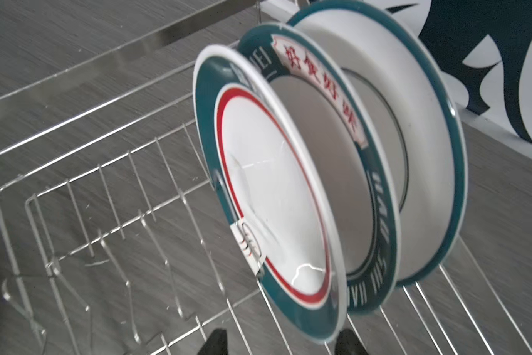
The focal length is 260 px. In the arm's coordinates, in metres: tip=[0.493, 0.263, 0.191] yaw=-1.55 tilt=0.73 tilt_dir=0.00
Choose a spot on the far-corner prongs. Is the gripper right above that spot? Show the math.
Far-corner prongs: at (107, 248)
Going straight down, the gripper lands at: (279, 302)
Gap right in the image ≈ -0.173 m
Gap up in the image ≈ 0.043 m
Image right, in the arm's axes = (cos(yaw), sin(yaw)) = (cos(-1.55), sin(-1.55)) = (0.021, -1.000)
Image up, in the arm's axes = (-sin(yaw), cos(yaw)) = (1.000, 0.021)
Move = gap right · image right + gap up · image up = -0.173 · (0.021, -1.000) + 0.043 · (1.000, 0.021) = (0.039, 0.174) m
Goal = tip + move = (0.493, 0.263) + (0.039, 0.174) = (0.532, 0.437) m
Distance to move = √(0.039² + 0.174²) = 0.178 m
Lined up (within 0.02 m)? 0.178 ≥ 0.02, so no
